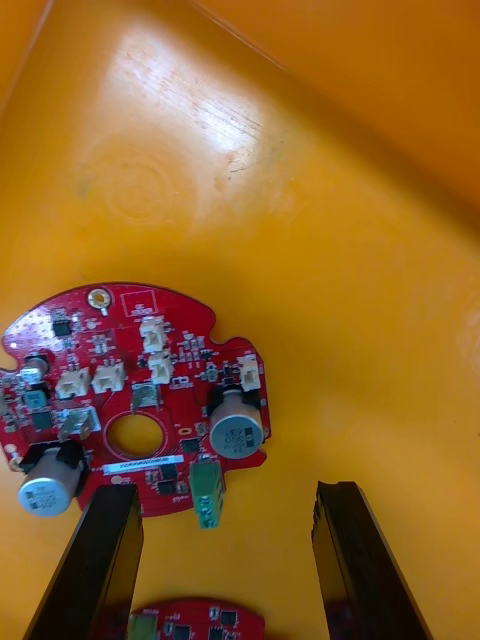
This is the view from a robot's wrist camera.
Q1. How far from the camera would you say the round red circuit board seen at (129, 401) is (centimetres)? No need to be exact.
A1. 13 centimetres

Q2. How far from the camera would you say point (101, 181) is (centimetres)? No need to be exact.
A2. 12 centimetres

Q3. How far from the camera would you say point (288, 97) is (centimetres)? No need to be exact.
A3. 12 centimetres

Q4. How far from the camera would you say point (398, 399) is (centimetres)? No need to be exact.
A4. 14 centimetres

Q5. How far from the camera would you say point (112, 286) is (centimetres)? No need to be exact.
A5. 11 centimetres

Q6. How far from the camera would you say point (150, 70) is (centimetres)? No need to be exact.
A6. 12 centimetres

